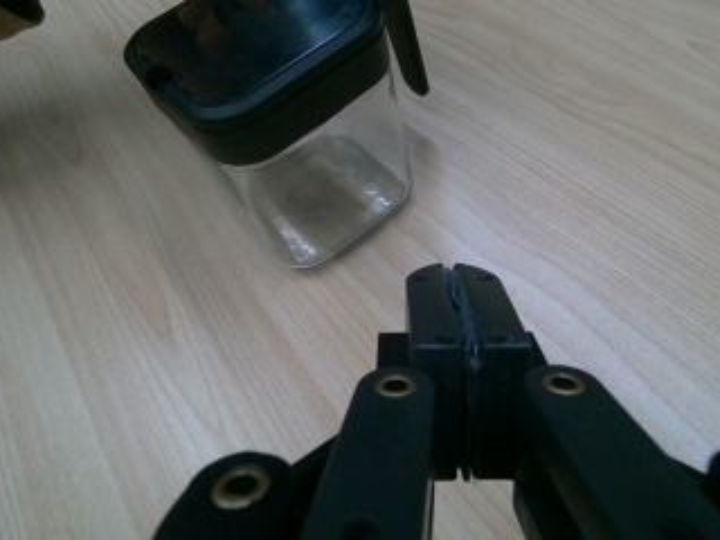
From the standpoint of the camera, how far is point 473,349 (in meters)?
0.078

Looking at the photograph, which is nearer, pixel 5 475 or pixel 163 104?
pixel 163 104

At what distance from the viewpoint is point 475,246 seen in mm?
206

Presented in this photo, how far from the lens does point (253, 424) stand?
184 millimetres

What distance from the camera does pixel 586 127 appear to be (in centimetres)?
22.9

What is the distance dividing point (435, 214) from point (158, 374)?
134mm

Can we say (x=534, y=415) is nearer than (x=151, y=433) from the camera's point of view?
Yes

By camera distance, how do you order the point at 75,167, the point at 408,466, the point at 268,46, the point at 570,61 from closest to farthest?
the point at 408,466 < the point at 268,46 < the point at 570,61 < the point at 75,167

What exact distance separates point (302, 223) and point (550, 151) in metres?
0.123

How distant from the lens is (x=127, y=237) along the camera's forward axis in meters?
0.252

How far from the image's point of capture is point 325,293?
0.685 feet

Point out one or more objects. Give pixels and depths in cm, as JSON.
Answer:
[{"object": "jar", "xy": [291, 124], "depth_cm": 15.2}]

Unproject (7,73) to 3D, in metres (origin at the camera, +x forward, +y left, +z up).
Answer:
(0.364, 0.244, 0.137)

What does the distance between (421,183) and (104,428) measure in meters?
0.167

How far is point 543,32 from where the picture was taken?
0.275 meters

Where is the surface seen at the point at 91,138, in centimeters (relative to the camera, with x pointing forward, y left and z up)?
(30.4, 15.8, 7.8)

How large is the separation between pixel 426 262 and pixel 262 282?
0.072 metres

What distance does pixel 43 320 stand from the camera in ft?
0.765
